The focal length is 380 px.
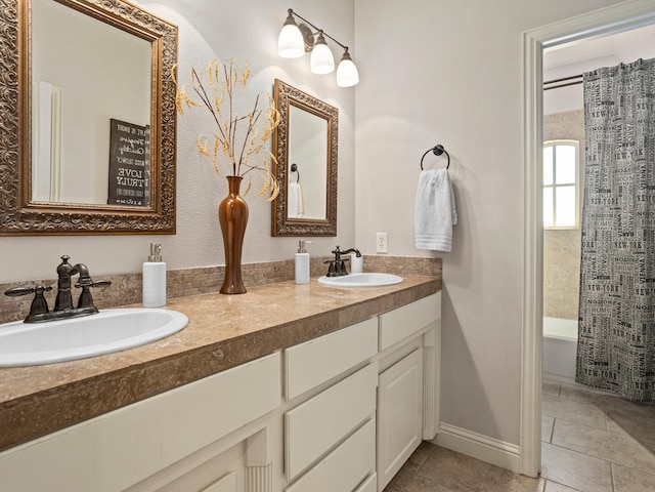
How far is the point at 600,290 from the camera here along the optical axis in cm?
260

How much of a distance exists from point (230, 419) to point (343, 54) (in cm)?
196

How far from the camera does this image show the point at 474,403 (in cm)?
193

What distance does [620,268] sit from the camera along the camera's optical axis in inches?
99.0

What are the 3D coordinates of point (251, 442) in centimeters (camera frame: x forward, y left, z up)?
(93, 18, -48)

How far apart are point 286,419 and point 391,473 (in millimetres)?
840

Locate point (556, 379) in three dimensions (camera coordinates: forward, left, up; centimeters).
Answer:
(280, -168, -98)

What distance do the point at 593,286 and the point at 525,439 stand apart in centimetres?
139

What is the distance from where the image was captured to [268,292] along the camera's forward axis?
148cm

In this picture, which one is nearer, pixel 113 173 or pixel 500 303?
pixel 113 173

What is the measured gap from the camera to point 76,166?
3.61 ft

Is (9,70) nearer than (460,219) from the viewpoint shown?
Yes

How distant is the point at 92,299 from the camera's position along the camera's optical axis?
3.46ft

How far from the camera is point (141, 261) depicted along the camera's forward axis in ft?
4.11

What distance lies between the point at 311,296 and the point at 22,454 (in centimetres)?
95

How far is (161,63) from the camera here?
4.22 ft

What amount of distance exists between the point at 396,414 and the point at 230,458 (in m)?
0.90

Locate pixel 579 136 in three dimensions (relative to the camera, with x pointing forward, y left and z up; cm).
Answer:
(317, -209, 90)

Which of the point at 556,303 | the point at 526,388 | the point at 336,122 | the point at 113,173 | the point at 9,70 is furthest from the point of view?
the point at 556,303

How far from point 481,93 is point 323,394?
1600 mm

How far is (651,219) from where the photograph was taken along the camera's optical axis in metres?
2.41

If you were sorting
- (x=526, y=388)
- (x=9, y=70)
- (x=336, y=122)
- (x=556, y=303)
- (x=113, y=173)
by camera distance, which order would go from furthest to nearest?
(x=556, y=303) → (x=336, y=122) → (x=526, y=388) → (x=113, y=173) → (x=9, y=70)

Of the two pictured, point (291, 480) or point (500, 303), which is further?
point (500, 303)
